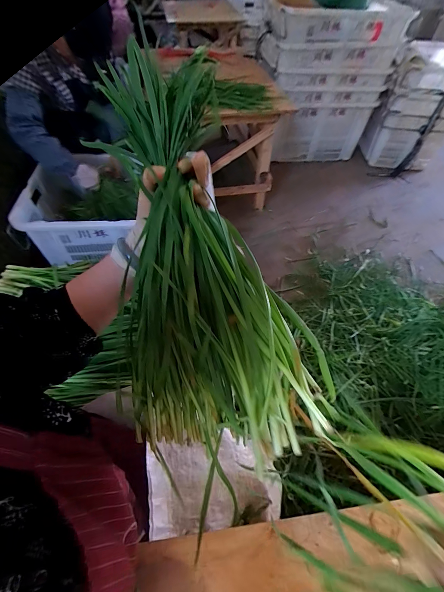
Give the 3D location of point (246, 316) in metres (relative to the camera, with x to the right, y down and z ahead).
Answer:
(0.022, 0.018, 0.247)

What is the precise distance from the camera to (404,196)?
5.988ft

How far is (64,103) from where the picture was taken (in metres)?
0.970

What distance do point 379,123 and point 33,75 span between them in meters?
1.932

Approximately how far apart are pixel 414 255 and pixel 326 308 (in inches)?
26.34

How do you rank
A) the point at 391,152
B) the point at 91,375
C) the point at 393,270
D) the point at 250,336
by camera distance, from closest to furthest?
the point at 250,336 → the point at 91,375 → the point at 393,270 → the point at 391,152

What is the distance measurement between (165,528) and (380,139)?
2.335 meters

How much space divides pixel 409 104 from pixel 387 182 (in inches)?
17.89

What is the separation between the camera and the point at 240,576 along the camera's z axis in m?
0.327

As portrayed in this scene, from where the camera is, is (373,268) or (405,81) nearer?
(373,268)

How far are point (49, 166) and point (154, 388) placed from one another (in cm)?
104.0

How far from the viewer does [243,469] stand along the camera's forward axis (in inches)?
17.59

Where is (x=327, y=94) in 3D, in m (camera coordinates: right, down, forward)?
(0.629, -1.200, 1.673)

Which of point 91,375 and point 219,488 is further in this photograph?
point 91,375

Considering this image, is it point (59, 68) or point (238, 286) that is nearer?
point (238, 286)

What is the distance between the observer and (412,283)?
130.3 centimetres

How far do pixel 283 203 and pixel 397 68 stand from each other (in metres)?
1.033

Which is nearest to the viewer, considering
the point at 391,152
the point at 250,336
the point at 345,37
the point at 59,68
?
the point at 250,336

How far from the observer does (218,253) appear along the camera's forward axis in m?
0.269

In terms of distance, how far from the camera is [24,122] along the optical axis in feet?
2.923

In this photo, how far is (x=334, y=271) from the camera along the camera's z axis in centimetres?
133.1

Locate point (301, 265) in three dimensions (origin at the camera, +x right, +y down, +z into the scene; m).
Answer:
(0.386, -0.149, 1.360)

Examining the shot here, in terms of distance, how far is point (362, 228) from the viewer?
61.99 inches
